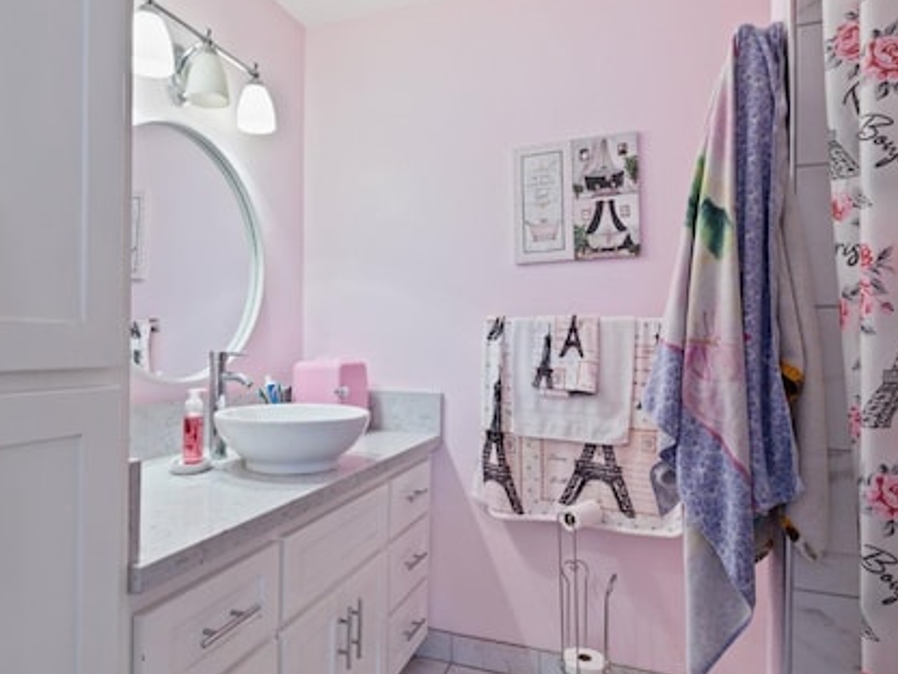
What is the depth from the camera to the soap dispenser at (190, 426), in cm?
145.2
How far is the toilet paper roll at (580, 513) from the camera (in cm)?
175.7
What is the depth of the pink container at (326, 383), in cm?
199.9
